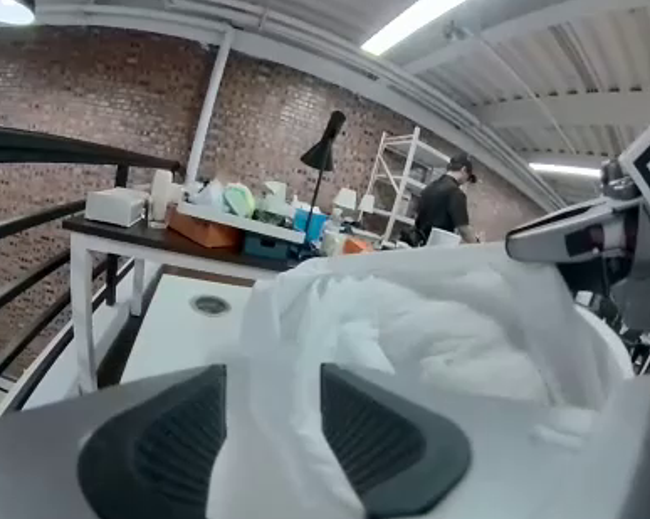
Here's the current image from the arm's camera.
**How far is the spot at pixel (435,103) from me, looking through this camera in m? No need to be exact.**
The range from the camera to the spot at pixel (435,103) is 2.8 m.

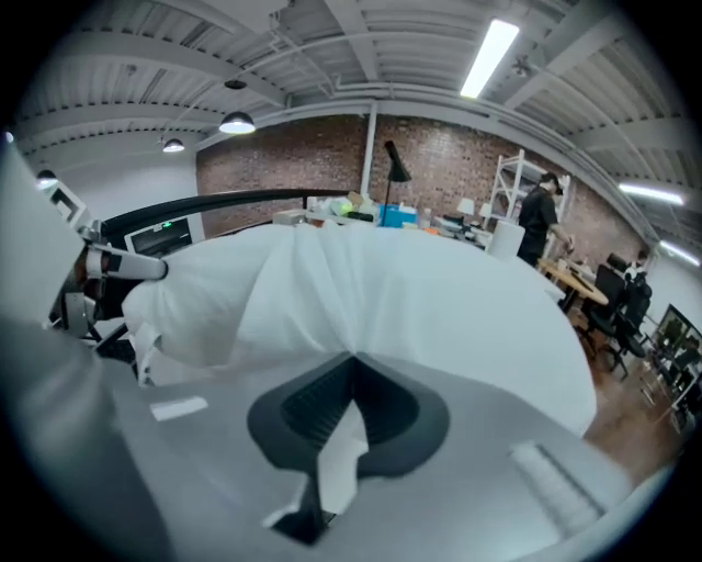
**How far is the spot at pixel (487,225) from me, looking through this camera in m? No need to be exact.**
The range from the camera to the spot at pixel (487,225) is 2.2 m.

